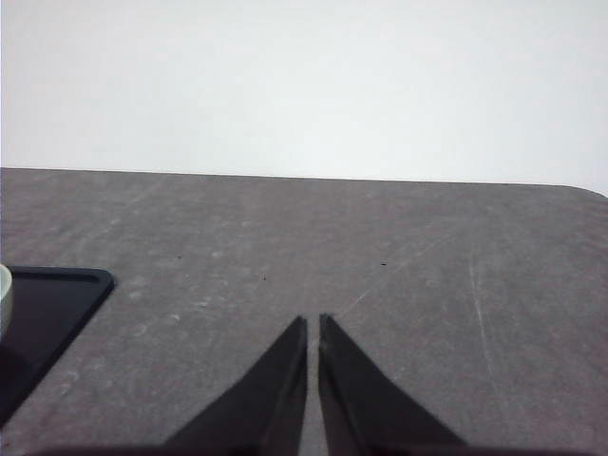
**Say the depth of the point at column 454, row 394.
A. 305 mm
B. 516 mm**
A.

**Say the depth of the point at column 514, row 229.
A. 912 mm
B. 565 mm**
B.

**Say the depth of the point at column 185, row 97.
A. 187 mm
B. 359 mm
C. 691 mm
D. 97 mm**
C.

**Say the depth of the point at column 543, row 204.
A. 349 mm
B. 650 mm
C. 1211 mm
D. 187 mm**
B.

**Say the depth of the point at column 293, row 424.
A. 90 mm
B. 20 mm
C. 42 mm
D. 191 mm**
A.

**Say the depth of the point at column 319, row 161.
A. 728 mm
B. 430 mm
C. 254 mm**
A.

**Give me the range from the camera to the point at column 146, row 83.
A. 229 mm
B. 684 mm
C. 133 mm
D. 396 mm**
B.

